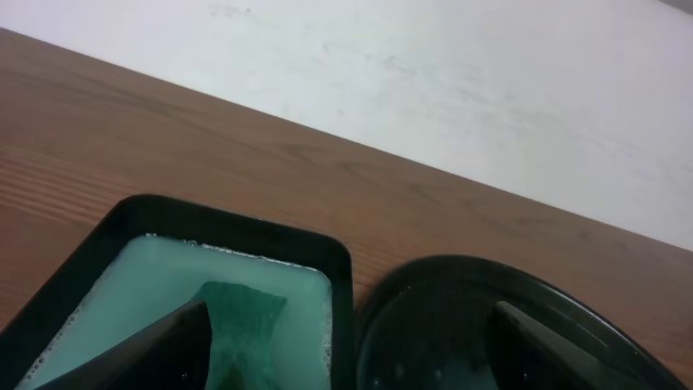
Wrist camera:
What's the distance from the claw tips to the green sponge?
=> Approximately 167 millimetres
